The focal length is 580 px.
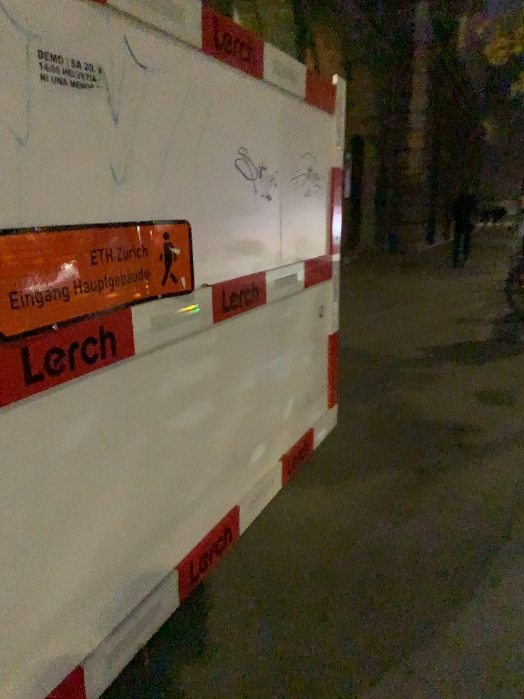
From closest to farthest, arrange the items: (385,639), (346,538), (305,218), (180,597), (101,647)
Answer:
(101,647), (385,639), (180,597), (346,538), (305,218)

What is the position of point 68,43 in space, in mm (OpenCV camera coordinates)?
(-477, -738, 1429)

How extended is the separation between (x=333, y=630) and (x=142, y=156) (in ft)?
5.53

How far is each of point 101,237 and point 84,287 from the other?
149 millimetres

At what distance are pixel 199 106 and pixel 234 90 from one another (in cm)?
31

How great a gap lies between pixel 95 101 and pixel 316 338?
7.13 feet

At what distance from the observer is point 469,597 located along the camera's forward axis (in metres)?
2.16

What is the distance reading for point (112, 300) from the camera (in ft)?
5.21

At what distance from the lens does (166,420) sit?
199 cm

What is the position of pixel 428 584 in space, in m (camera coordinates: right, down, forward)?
(0.65, 0.94, 2.23)

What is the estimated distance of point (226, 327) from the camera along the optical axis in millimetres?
2375

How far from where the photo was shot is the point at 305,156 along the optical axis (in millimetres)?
3057

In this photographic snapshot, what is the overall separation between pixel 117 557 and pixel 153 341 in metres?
0.68

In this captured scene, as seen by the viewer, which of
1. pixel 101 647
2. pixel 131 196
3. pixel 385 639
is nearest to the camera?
pixel 101 647

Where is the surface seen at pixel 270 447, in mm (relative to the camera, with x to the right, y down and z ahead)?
(47, 530, 2887)

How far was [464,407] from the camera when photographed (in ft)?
13.6

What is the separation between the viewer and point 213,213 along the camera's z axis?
2184mm

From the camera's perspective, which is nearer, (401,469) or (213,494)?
(213,494)

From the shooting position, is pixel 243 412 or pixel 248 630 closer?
pixel 248 630

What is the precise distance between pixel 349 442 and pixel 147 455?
193cm

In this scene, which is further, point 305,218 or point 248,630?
point 305,218

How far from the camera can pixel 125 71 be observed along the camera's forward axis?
5.35 ft

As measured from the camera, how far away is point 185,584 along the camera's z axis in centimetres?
215
